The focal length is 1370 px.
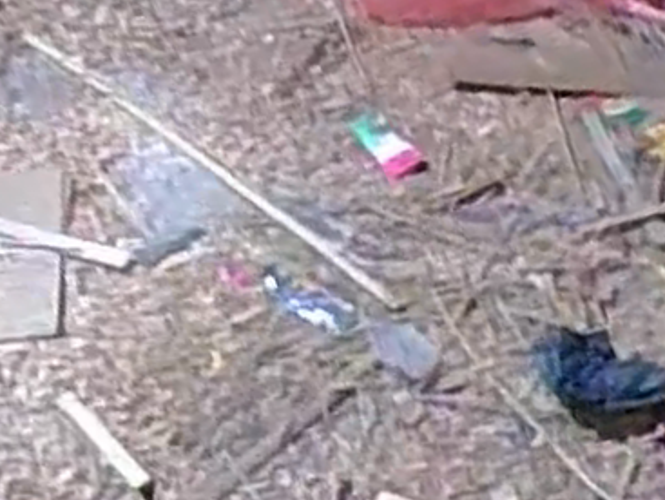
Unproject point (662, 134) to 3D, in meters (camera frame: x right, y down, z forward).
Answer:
(0.291, -0.101, 1.205)

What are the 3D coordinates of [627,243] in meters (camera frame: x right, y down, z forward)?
(0.243, -0.005, 1.128)

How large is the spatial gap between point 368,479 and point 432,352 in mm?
119

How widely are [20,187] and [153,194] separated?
0.382ft

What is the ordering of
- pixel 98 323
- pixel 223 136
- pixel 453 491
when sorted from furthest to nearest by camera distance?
1. pixel 223 136
2. pixel 98 323
3. pixel 453 491

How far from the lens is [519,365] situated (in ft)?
3.446

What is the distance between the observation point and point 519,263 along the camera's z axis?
3.686ft

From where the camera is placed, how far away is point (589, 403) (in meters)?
1.022

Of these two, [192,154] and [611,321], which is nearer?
[611,321]

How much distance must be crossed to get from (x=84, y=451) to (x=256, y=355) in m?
0.149

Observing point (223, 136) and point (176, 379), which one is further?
point (223, 136)

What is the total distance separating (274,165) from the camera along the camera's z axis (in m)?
1.207

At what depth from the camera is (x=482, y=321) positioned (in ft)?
3.571

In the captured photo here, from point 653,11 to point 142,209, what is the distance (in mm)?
515

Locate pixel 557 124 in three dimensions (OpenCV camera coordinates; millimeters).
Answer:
(201, -113, 1223)

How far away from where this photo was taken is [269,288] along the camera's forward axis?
3.654 ft

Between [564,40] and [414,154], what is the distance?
20.1 cm

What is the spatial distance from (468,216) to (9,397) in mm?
401

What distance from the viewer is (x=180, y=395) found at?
105.4 centimetres

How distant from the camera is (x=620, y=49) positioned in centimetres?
125.8

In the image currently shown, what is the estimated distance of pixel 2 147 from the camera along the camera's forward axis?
48.05 inches

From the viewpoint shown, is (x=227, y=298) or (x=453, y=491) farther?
(x=227, y=298)

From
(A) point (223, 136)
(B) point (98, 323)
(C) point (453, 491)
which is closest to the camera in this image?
(C) point (453, 491)
